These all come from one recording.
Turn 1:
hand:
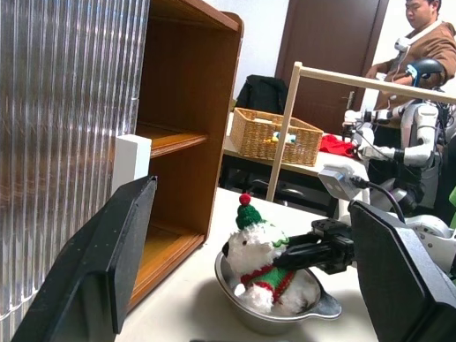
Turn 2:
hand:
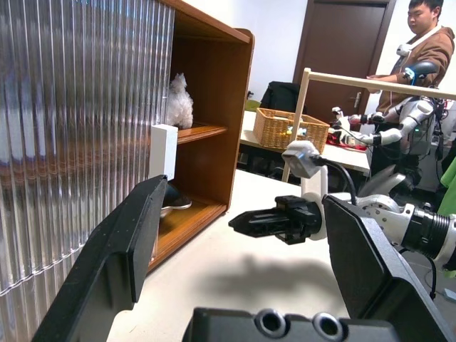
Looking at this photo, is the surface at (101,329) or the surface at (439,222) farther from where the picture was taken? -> The more distant is the surface at (439,222).
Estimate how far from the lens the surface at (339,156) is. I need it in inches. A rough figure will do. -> It's about 49 inches away.
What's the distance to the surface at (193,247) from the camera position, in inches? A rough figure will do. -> 17 inches.
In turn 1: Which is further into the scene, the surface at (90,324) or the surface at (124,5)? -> The surface at (124,5), by depth.
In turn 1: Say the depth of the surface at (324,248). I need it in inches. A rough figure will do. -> 16 inches or so.
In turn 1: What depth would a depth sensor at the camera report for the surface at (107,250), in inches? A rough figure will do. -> Close to 3 inches.
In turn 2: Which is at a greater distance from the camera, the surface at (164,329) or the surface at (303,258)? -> I think the surface at (303,258).
